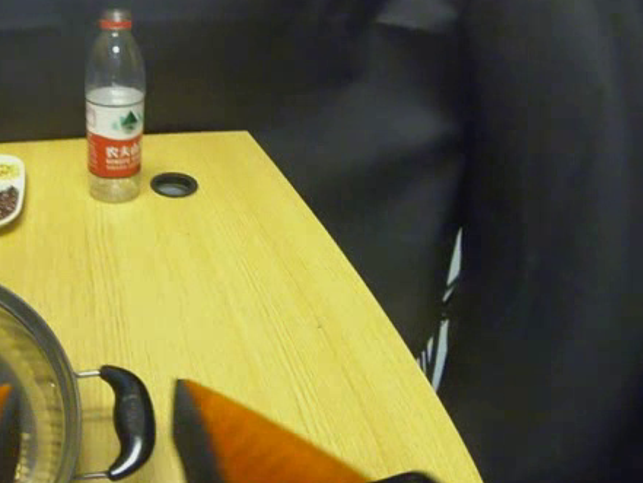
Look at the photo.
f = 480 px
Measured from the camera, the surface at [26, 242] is 0.37 m away.
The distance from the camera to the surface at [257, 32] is 0.56 m.
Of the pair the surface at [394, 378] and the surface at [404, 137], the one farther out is the surface at [404, 137].
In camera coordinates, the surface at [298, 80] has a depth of 0.62 m.
